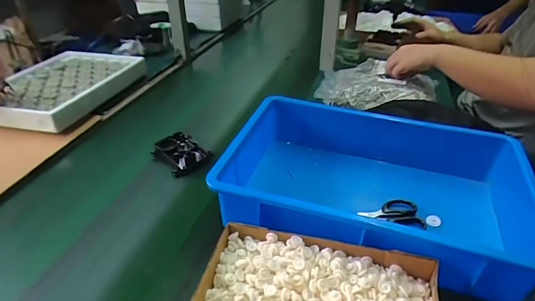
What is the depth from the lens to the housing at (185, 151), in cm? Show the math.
Edges: (164, 137), (198, 169)
Real size across the line of sight ≈ 8.7 cm
Size in pixels = √((198 - 164)² + (169 - 137)²) = 47 px
Focal length ≈ 360 px
Distance from the camera = focal length × real size / size in pixels = 360 × 8.7 / 47 = 66.6 cm
